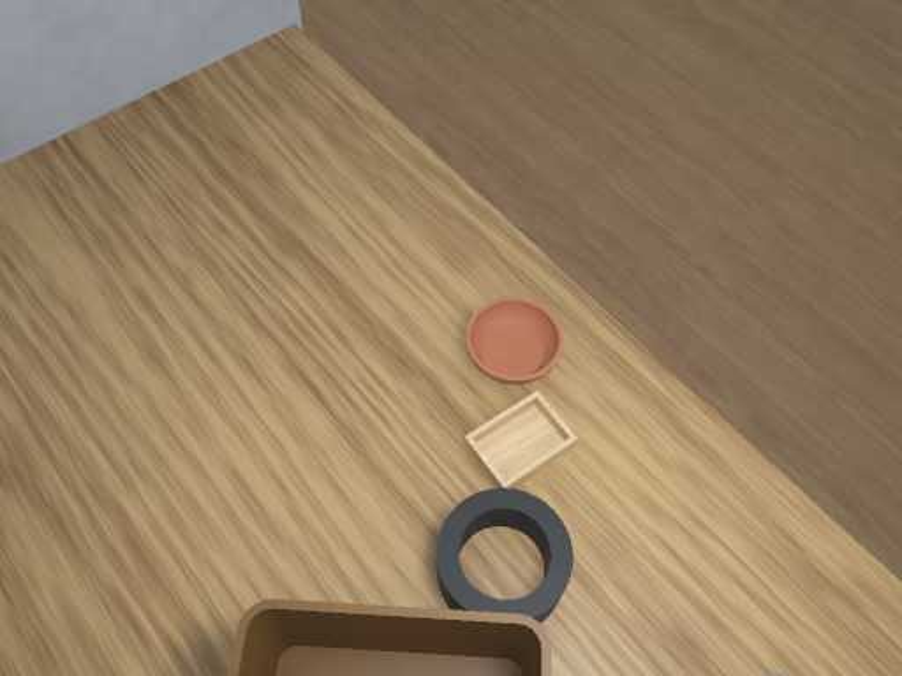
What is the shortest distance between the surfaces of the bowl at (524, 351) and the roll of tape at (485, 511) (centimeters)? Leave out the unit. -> 12
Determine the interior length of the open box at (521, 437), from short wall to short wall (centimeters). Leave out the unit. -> 8
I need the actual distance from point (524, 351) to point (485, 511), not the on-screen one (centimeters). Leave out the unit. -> 19
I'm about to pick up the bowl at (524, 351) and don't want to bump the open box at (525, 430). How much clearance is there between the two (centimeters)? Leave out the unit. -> 1
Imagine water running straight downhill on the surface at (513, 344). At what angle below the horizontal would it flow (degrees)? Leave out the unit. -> 0
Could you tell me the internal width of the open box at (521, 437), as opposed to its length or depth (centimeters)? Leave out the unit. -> 5
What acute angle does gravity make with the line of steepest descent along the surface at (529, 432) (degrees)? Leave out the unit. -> 90
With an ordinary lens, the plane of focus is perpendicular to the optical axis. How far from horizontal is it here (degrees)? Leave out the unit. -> 31
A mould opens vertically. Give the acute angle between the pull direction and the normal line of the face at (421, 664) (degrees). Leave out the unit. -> 0
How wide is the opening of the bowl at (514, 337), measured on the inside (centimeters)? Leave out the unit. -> 9
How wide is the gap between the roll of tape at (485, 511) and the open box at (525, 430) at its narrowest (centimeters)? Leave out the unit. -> 1
